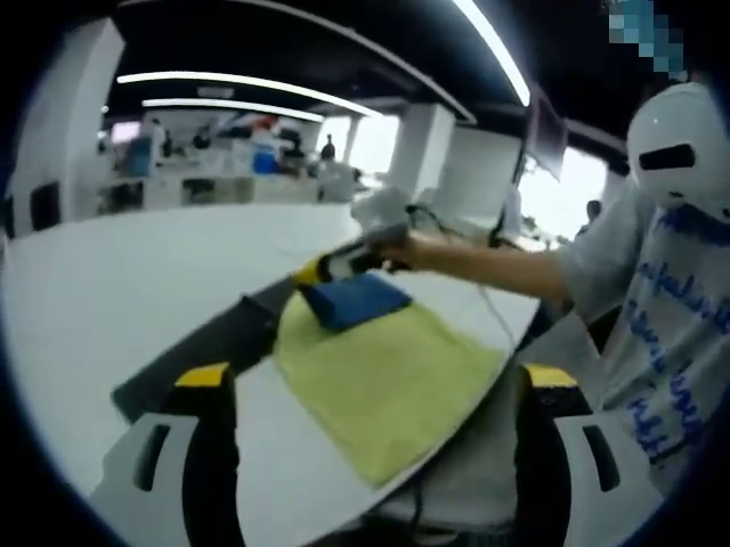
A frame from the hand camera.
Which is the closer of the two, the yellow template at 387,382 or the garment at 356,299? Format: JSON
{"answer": "yellow template"}
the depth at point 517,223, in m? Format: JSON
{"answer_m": 1.16}
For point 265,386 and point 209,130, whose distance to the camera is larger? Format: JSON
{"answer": "point 209,130"}
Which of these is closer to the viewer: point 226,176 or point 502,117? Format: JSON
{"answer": "point 226,176"}
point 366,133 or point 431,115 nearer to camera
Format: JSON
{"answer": "point 431,115"}
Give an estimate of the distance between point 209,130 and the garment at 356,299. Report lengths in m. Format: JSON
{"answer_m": 6.80}
